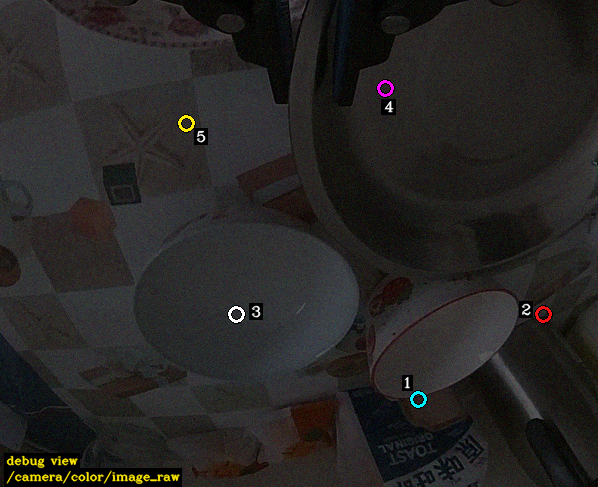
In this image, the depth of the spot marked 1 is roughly 0.334 meters.
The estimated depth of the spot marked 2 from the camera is 0.366 meters.
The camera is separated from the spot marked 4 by 0.146 meters.
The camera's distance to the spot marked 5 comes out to 0.170 meters.
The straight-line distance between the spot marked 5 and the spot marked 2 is 0.431 meters.
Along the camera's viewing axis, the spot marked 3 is 0.214 meters out.
